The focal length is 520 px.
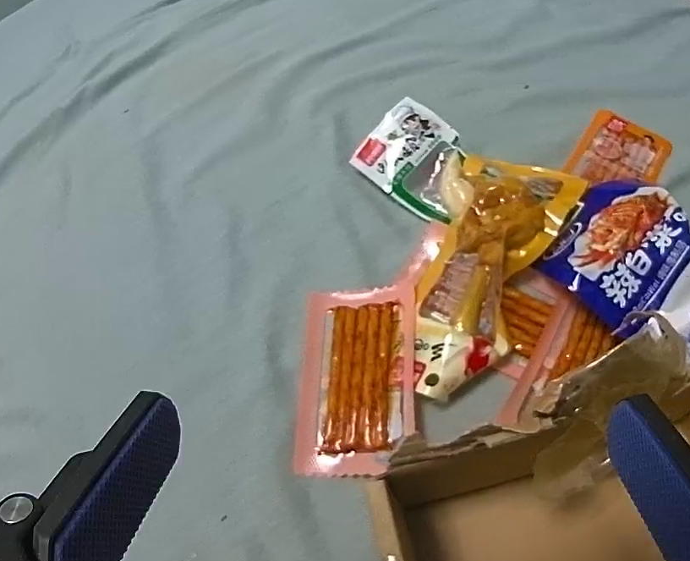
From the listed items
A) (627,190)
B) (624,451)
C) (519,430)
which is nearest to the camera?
(624,451)

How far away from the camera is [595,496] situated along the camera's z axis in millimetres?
214

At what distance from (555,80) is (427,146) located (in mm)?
139

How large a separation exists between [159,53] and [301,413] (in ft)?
1.326

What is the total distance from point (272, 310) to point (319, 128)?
15.1cm

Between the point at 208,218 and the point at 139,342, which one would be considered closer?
the point at 139,342

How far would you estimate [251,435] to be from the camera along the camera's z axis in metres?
0.261

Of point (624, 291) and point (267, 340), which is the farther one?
point (267, 340)

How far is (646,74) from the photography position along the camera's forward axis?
35.6 cm

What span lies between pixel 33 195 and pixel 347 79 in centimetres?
29.0

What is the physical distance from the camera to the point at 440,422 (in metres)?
0.251

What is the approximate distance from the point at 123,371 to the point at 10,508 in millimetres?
235

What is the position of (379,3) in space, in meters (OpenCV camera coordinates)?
(0.029, -0.270, 0.460)

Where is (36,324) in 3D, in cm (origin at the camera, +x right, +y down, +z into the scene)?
(-21.6, 3.4, 31.9)

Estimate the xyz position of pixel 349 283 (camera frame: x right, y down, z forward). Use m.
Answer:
(0.003, 0.002, 0.300)

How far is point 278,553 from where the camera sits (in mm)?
226

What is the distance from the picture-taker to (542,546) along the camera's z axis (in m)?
0.207

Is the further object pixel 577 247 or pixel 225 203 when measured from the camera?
pixel 225 203

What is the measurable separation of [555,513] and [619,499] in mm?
33

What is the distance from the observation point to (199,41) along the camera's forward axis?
477 mm

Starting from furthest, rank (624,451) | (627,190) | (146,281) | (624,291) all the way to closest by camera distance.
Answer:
(146,281)
(627,190)
(624,291)
(624,451)

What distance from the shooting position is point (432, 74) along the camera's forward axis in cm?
38.8

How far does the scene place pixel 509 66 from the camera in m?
0.380
